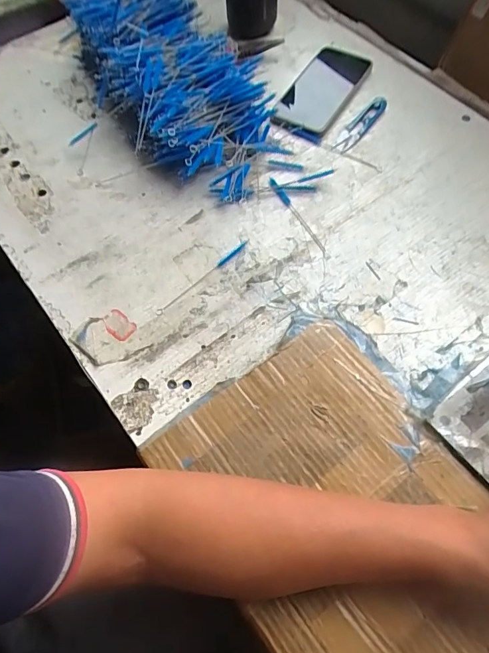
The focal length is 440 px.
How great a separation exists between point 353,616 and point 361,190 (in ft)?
1.425

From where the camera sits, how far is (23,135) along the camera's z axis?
579 millimetres

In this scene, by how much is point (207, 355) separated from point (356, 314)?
0.157 m

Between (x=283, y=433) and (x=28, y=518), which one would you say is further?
(x=283, y=433)

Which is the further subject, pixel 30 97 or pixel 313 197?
pixel 30 97

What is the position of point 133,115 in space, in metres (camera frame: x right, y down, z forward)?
(-0.136, -0.258, 0.546)

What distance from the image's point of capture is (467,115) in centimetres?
58.3

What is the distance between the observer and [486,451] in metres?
0.365

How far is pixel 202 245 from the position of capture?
49.0 cm

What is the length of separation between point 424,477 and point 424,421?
0.048 m

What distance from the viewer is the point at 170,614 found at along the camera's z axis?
1.193 feet

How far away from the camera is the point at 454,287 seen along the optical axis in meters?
0.458

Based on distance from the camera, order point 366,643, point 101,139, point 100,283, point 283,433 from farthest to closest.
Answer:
point 101,139 > point 100,283 > point 283,433 > point 366,643

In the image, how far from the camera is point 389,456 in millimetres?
372

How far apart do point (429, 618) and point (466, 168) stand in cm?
48.2

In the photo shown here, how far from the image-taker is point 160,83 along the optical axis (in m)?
0.529

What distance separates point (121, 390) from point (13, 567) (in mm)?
203

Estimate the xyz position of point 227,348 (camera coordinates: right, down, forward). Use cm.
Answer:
(-1.6, 2.2, 43.1)

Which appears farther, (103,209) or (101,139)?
(101,139)

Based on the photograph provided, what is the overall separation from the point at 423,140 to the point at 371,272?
0.702 feet

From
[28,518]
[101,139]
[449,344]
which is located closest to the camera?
[28,518]

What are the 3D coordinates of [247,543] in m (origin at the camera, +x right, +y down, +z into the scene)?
(0.002, 0.146, 0.288)

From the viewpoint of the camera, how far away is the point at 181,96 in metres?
0.513
